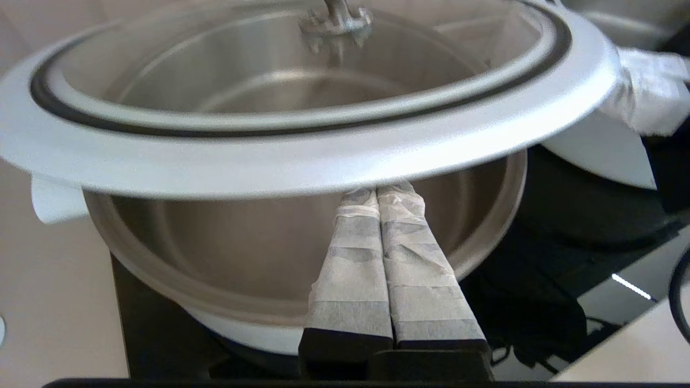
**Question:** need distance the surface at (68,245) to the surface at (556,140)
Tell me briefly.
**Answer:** ~50.1 cm

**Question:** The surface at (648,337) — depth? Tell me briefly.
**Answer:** Around 29.8 cm.

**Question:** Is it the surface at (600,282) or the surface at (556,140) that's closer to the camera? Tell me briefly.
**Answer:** I'd say the surface at (600,282).

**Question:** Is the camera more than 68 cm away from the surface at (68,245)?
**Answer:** no

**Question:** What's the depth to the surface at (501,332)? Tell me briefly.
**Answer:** About 29.5 cm.

